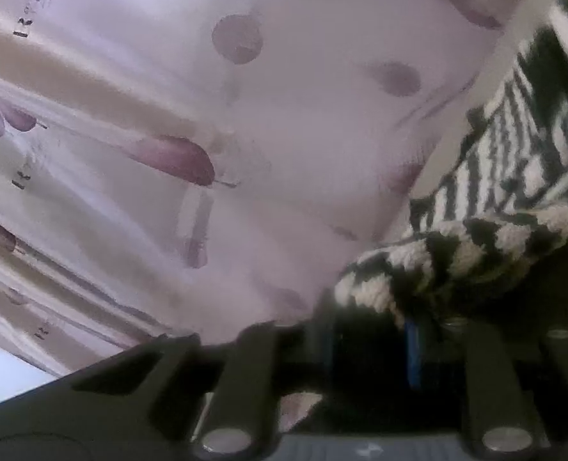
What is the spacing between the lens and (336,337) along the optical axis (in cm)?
9.4

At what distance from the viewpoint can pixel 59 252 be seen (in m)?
1.00

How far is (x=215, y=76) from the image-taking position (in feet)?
2.30

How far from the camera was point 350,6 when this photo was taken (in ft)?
1.91

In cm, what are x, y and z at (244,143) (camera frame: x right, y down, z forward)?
(-6.4, -13.4, 74.0)

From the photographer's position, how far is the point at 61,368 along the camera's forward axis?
137.0 cm

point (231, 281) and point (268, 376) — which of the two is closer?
point (268, 376)

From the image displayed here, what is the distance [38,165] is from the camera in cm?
99.9

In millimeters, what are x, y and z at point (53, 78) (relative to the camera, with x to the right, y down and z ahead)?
(-414, -250, 738)

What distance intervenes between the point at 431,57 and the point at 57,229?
85.3 cm

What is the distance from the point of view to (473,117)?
1.576ft

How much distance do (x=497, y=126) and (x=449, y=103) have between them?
265 mm

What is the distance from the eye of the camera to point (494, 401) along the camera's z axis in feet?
0.21

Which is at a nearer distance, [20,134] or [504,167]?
[504,167]

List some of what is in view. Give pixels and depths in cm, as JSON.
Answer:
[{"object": "curtain", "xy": [118, 48], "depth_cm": 71.0}]

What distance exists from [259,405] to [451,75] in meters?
0.63

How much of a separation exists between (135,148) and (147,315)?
455 millimetres

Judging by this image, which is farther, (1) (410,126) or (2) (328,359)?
(1) (410,126)
